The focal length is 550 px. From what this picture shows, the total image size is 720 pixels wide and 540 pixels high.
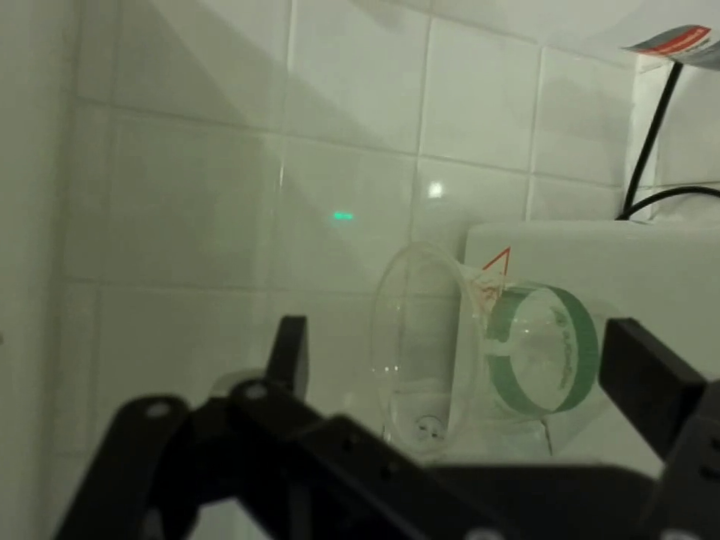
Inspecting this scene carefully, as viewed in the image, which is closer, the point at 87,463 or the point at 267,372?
the point at 267,372

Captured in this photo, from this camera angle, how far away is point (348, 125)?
40.9 centimetres

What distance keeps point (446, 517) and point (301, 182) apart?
1.118 ft

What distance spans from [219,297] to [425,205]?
175 mm

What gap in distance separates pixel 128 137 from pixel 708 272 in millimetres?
329

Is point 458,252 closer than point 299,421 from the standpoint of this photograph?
No

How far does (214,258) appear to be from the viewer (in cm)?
37.3

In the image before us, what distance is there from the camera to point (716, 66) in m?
0.352

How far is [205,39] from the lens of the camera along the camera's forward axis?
36.7cm

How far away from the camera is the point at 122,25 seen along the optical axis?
34.8 cm

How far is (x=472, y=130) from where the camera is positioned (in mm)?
452

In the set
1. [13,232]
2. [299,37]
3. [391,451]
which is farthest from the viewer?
[299,37]

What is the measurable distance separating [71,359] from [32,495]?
81 mm

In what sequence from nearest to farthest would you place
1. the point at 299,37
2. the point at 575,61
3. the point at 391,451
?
the point at 391,451 → the point at 299,37 → the point at 575,61

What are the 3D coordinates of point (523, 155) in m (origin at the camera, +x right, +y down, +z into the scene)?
(0.140, -0.098, 0.474)

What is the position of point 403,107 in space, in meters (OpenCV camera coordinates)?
(0.034, -0.126, 0.427)

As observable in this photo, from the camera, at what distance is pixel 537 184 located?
48.1cm

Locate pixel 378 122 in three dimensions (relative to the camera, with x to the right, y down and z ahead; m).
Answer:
(0.014, -0.112, 0.418)

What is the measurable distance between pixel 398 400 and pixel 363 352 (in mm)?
51

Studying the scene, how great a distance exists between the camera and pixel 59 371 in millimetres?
339

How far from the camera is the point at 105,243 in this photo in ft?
1.137

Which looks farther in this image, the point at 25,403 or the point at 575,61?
the point at 575,61

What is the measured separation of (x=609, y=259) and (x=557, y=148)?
0.228m
